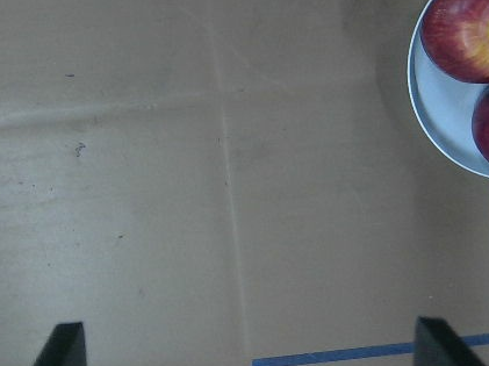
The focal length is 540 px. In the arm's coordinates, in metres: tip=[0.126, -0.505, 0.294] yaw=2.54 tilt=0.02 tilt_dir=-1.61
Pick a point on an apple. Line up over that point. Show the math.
Apple: pixel (481, 24)
Where the gripper would land: (227, 182)
Error right in the picture ≈ 0.173 m
Error up in the picture ≈ 0.119 m
Picture right, in the arm's axes = (cos(yaw), sin(yaw)) = (cos(2.54), sin(2.54)) = (-0.824, 0.566)
Picture up, in the arm's axes = (-sin(yaw), cos(yaw)) = (-0.566, -0.824)
Move = error right × picture right + error up × picture up = 0.173 × (-0.824, 0.566) + 0.119 × (-0.566, -0.824) = (-0.210, 0.000) m
Goal = tip + move = (0.126, -0.505) + (-0.210, 0.000) = (-0.084, -0.505) m
Distance to move = √((-0.210)² + 0.000²) = 0.210 m
Lined up before the move (within 0.02 m)? 0.210 ≥ 0.02, so no
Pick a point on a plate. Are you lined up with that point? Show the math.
Plate: pixel (443, 100)
Where the gripper would land: (227, 182)
Error right in the picture ≈ 0.176 m
Error up in the picture ≈ 0.066 m
Picture right, in the arm's axes = (cos(yaw), sin(yaw)) = (cos(2.54), sin(2.54)) = (-0.824, 0.566)
Picture up, in the arm's axes = (-sin(yaw), cos(yaw)) = (-0.566, -0.824)
Move = error right × picture right + error up × picture up = 0.176 × (-0.824, 0.566) + 0.066 × (-0.566, -0.824) = (-0.182, 0.045) m
Goal = tip + move = (0.126, -0.505) + (-0.182, 0.045) = (-0.056, -0.460) m
Distance to move = √((-0.182)² + 0.045²) = 0.187 m
Lined up (within 0.02 m)? 0.187 ≥ 0.02, so no
